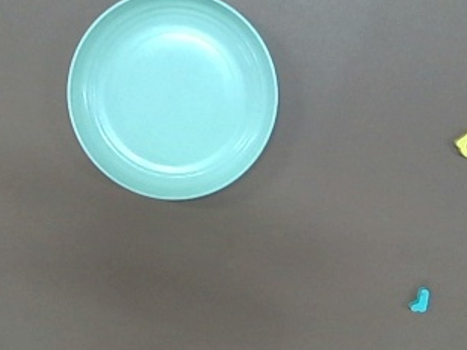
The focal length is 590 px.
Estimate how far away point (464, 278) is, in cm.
60.1
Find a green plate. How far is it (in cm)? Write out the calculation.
Pixel: (171, 73)
Edge pixels: (68, 94), (277, 94)
Span in pixels = 277 − 68 = 209 px
Physical span ≈ 19.6 cm
Distance = focal length × physical span / span in pixels = 590 × 19.6 / 209 = 55.3 cm
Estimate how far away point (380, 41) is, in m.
0.556
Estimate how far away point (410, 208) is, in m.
0.588
